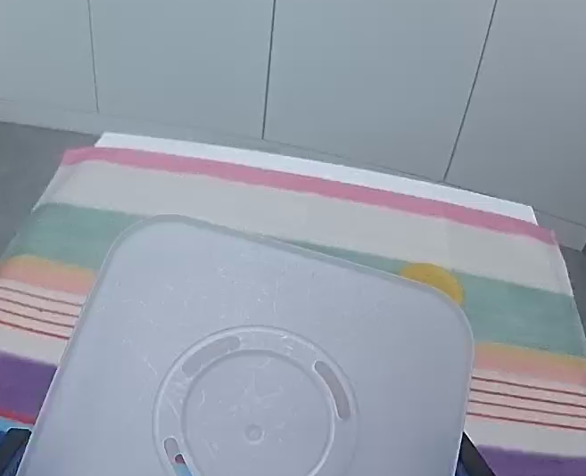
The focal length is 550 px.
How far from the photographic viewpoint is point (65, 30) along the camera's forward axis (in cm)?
129.4

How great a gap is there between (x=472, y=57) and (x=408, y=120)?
22.6 cm

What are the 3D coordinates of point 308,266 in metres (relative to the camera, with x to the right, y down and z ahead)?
(0.003, 0.006, 0.111)

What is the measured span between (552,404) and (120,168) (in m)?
0.512

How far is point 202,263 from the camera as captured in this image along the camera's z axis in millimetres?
109

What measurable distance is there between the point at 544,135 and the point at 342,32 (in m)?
0.532

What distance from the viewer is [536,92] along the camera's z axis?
1.148 m

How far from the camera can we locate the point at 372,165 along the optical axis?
4.533 ft

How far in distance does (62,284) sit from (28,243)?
7.3 centimetres

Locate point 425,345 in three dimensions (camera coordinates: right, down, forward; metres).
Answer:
(0.027, 0.021, 0.107)

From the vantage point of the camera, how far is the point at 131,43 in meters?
1.291

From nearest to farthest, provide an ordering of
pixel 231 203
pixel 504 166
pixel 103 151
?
pixel 231 203
pixel 103 151
pixel 504 166

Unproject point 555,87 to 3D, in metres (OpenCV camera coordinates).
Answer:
(0.607, -0.353, 1.129)

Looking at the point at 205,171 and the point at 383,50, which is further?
the point at 383,50

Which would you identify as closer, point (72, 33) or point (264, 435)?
point (264, 435)

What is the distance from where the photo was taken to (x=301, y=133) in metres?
1.369

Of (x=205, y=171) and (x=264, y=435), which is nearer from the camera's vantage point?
(x=264, y=435)

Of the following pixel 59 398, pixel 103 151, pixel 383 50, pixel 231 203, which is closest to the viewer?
pixel 59 398

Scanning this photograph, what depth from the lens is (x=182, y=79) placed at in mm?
1335

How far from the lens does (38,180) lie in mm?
1317

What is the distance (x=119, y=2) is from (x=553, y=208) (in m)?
1.213

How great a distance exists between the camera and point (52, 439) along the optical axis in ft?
0.294

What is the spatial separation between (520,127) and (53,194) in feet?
3.484
